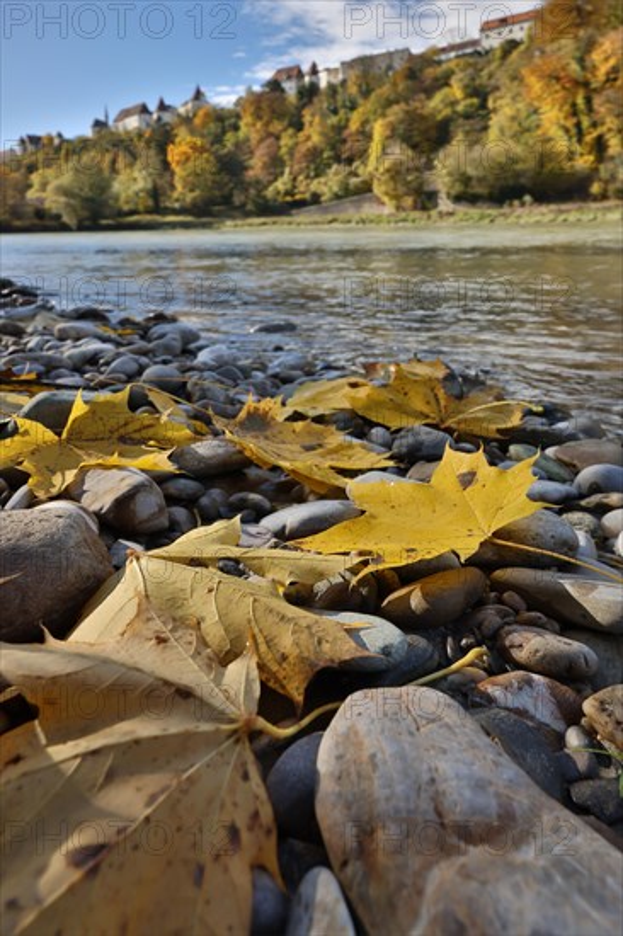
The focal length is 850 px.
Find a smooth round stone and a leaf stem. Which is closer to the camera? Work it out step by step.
Smooth round stone: at (436, 598), depth ~ 50.3 cm
Leaf stem: at (291, 729), depth ~ 36.9 cm
Compare the depths: 36.9 < 50.3
Closer: leaf stem
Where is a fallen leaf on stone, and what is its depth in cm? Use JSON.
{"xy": [223, 610], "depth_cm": 42.2}
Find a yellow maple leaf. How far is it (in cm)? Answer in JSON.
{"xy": [433, 513], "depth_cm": 50.7}
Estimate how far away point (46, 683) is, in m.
0.353
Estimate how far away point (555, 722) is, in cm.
44.5
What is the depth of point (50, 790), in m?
0.323
